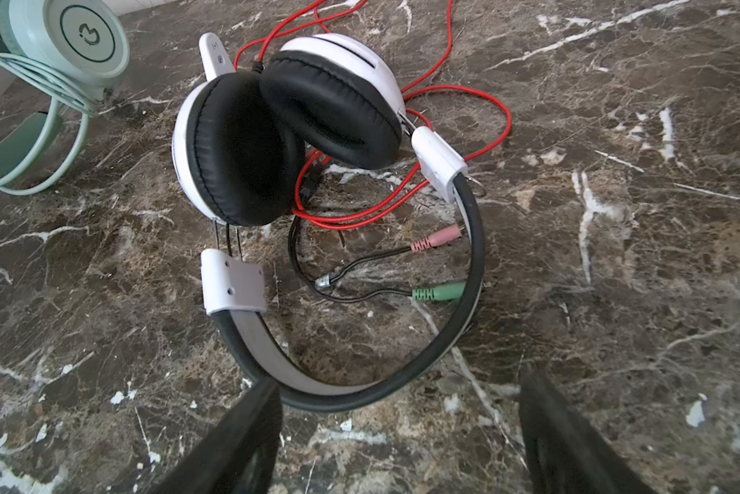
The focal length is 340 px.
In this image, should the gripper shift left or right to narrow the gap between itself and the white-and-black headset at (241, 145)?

left

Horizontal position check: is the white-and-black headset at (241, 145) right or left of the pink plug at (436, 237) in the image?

left

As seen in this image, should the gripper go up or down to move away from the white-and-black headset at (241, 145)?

down

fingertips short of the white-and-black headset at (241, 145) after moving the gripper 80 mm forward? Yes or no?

Yes

